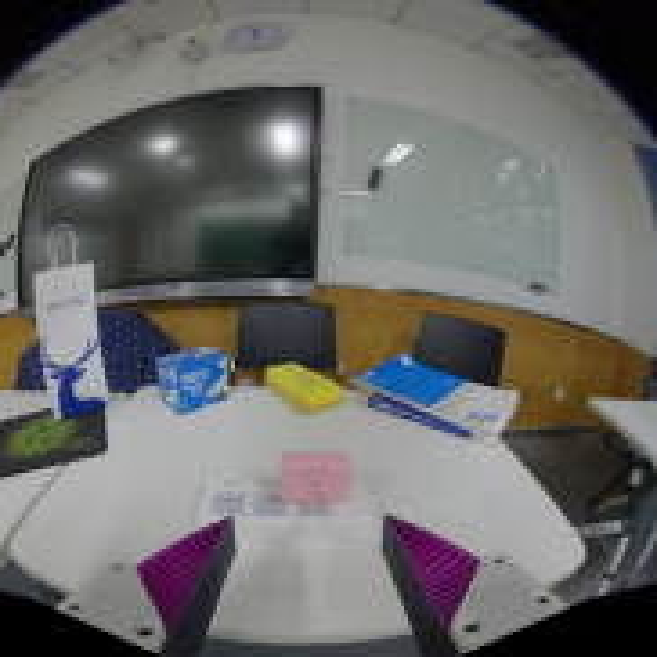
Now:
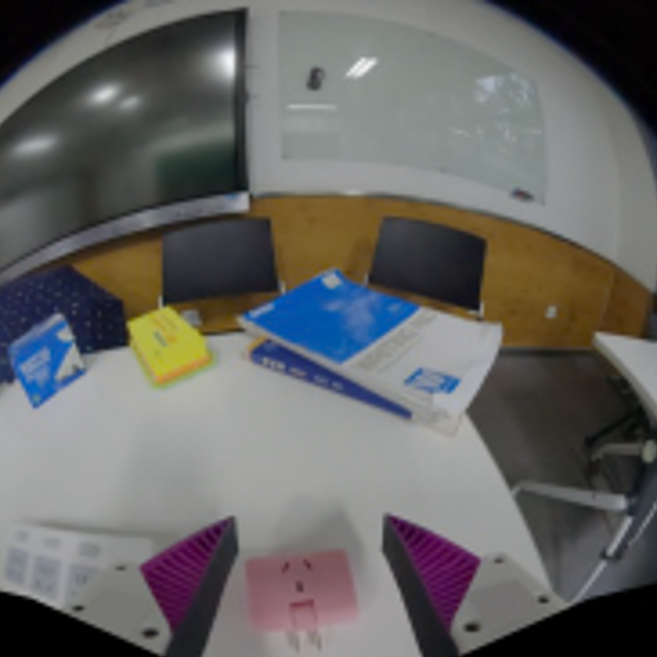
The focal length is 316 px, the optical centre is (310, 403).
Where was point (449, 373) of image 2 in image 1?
[490, 413]
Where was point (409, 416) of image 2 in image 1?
[469, 436]
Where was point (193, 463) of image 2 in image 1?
[353, 452]
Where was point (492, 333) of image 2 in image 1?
[513, 395]
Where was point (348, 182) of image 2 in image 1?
[394, 279]
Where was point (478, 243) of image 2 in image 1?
[499, 334]
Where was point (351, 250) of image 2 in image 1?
[393, 340]
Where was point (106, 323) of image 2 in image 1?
hidden
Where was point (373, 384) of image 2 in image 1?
[450, 418]
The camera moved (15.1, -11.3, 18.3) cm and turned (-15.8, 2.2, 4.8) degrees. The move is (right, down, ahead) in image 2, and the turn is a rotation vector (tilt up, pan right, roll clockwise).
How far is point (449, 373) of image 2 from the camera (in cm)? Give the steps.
Same point in image 1: (490, 413)
Lens distortion: too large to triangulate
Estimated depth ~ 31.6 cm
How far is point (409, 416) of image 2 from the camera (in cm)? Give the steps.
Same point in image 1: (469, 436)
Lens distortion: too large to triangulate
Estimated depth ~ 30.8 cm
